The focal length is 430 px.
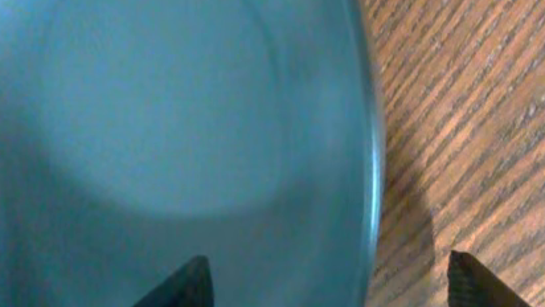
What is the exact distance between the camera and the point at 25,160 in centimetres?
18.2

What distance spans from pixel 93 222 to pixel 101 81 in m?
0.052

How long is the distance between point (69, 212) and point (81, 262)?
19mm

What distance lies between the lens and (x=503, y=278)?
10.1cm

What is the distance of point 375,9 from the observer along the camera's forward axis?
10.6 centimetres

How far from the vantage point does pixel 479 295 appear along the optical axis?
0.073 meters

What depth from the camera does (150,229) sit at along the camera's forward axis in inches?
6.11

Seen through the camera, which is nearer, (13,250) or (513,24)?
(513,24)

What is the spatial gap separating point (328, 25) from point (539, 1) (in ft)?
0.159

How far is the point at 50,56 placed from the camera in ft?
0.555

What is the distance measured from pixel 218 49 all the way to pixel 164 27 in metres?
0.023

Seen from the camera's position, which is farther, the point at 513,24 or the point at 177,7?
the point at 177,7

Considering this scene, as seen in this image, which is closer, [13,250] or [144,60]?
[144,60]

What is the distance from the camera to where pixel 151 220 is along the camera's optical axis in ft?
0.506

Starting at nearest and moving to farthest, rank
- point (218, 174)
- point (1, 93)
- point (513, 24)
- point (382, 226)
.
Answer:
point (513, 24)
point (382, 226)
point (218, 174)
point (1, 93)

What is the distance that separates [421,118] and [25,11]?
0.491 feet

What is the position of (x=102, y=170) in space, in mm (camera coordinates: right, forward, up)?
(-60, 162, -6)

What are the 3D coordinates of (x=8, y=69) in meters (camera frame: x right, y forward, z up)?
(-0.101, 0.176, 0.033)

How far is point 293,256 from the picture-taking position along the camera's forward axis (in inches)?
5.03

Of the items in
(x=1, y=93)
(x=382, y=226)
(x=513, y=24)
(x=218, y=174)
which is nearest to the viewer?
(x=513, y=24)

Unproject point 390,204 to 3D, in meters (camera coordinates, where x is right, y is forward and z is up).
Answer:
(0.032, 0.113, -0.014)

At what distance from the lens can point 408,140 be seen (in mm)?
108

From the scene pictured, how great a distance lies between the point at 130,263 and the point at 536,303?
12.8 cm
